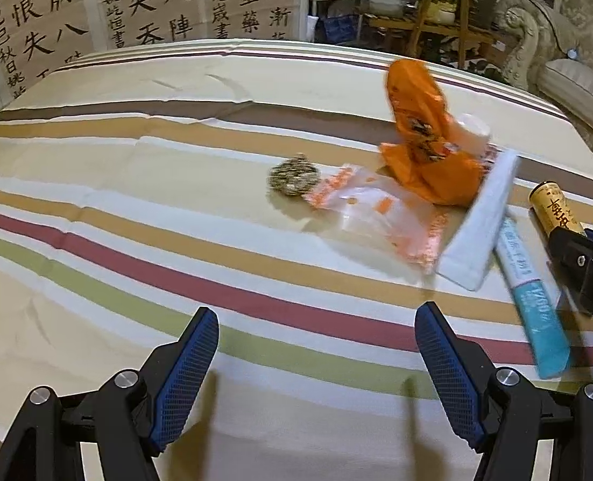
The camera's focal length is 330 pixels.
* **the spot at (176, 1) compared to the spot at (148, 203), nearer:** the spot at (148, 203)
* **lens-to-spot at (287, 383) distance:** 121mm
* **greater camera distance (the spot at (464, 37), the spot at (196, 194)):** the spot at (464, 37)
* **the spot at (333, 389) distance from viewpoint:** 119mm
* **the spot at (480, 172) distance from lens:** 159mm
* **point-to-point distance the spot at (287, 383)–the spot at (196, 194):** 119mm
* **Euclidean the spot at (464, 37)–the spot at (480, 172):** 1190mm
* **the spot at (333, 389) / the spot at (148, 203) distance:** 143mm
